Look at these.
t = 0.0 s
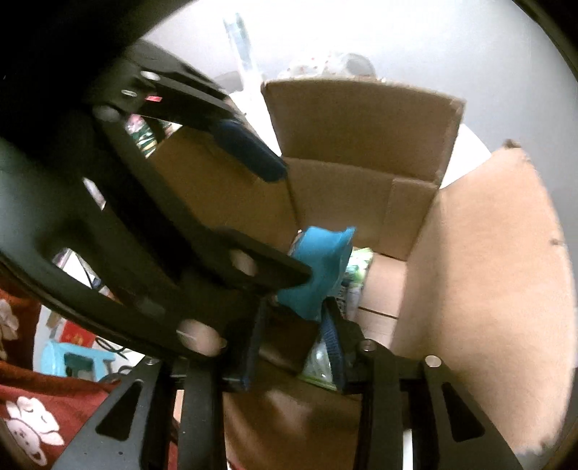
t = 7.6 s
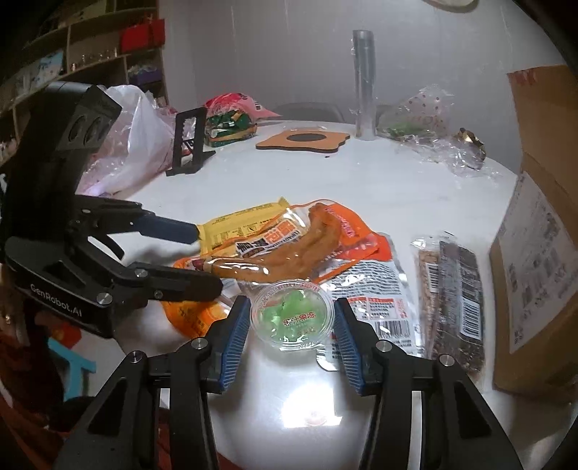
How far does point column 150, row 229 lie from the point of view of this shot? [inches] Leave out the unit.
6.4
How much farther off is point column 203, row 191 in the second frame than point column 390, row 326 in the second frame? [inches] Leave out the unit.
7.3
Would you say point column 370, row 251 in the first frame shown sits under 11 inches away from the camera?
Yes.
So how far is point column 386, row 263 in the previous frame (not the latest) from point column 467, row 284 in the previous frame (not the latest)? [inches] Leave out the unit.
5.4
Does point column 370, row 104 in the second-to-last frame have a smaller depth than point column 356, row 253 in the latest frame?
Yes.
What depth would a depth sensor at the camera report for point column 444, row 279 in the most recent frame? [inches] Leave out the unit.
5.1
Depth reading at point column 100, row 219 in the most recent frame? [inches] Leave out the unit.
4.9
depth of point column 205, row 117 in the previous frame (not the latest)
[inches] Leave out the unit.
3.5
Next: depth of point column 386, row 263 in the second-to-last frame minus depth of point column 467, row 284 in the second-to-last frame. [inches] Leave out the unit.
5.4
